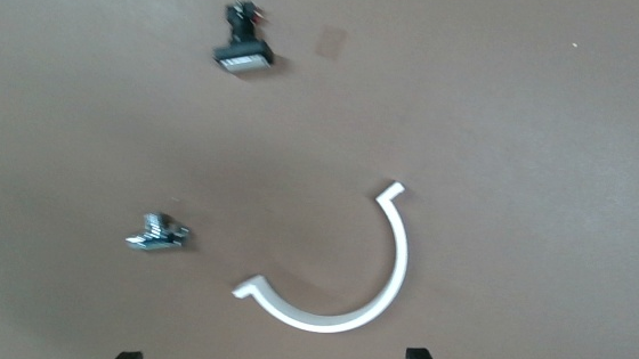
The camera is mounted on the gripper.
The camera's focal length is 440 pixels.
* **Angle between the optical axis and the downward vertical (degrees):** 9
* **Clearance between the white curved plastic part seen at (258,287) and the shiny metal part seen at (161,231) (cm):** 7.0
